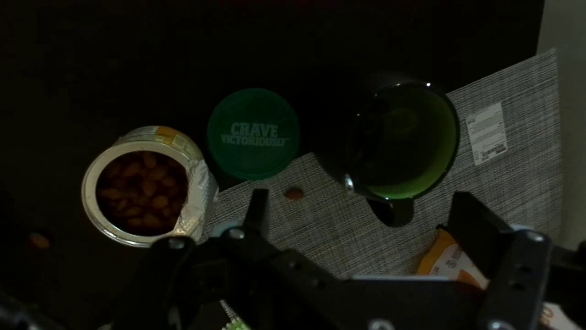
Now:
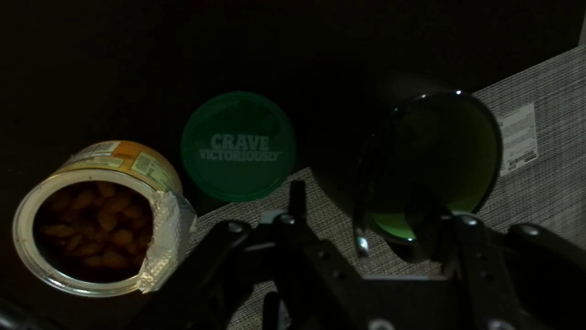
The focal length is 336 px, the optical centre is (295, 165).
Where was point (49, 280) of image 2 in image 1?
[105, 231]
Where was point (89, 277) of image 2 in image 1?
[134, 231]
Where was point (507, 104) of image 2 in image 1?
[478, 103]
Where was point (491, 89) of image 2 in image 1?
[463, 90]
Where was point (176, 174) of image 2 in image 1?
[202, 155]
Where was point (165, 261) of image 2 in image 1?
[195, 219]
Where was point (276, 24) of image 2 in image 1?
[285, 34]
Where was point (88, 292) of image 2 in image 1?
[133, 243]
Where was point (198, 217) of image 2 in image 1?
[219, 192]
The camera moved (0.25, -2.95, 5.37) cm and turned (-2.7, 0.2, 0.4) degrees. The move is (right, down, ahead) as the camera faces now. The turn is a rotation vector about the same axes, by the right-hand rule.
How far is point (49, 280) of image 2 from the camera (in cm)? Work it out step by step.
Same point in image 1: (105, 231)
Lens distortion: small
With the camera's turn undone = (105, 231) rotated by (2.7, -0.2, -0.4) degrees = (105, 216)
Disparity in y = 216 - 280 = -64 px
Pixels from centre = 216 - 165 = 51 px
Depth = (focal length · move down - pixels from centre · move ahead) / disparity = (336 · (-2.95) - 51 · 5.37) / (-64) = (-991.2 - 273.87) / (-64) = -1265.07 / (-64) = 19.8 cm
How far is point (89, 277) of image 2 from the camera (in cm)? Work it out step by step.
Same point in image 1: (134, 231)
Lens distortion: small
With the camera's turn undone = (134, 231) rotated by (2.7, -0.2, -0.4) degrees = (134, 216)
Disparity in y = 216 - 277 = -61 px
Pixels from centre = 216 - 165 = 51 px
Depth = (focal length · move down - pixels from centre · move ahead) / disparity = (336 · (-2.95) - 51 · 5.37) / (-61) = (-991.2 - 273.87) / (-61) = -1265.07 / (-61) = 20.7 cm
